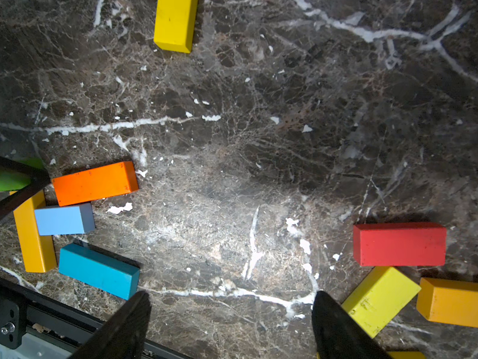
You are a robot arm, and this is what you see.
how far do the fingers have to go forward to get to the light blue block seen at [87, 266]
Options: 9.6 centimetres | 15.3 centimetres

9.6 centimetres

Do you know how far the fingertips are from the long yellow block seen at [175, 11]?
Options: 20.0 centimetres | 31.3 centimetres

20.0 centimetres

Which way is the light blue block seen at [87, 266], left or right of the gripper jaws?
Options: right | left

left

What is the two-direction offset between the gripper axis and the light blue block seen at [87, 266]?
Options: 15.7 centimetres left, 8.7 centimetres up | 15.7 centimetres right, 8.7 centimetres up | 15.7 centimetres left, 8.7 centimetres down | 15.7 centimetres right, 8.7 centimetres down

15.7 centimetres left, 8.7 centimetres down

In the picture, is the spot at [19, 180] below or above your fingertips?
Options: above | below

above

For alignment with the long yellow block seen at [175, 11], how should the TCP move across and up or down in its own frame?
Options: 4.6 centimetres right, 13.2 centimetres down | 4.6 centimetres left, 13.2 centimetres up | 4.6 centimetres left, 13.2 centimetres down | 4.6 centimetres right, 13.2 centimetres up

4.6 centimetres left, 13.2 centimetres up

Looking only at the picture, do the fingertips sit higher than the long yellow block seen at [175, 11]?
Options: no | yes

no

